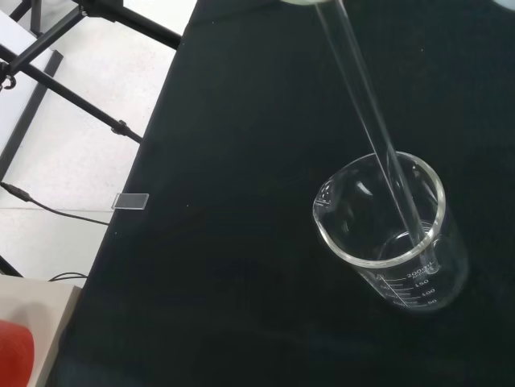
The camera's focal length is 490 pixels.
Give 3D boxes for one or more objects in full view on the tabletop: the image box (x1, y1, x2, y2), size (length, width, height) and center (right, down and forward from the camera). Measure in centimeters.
clear glass beaker: [313, 152, 468, 311], [6.9, 6.5, 10.0], [8.7, 2.9, 30.0] cm

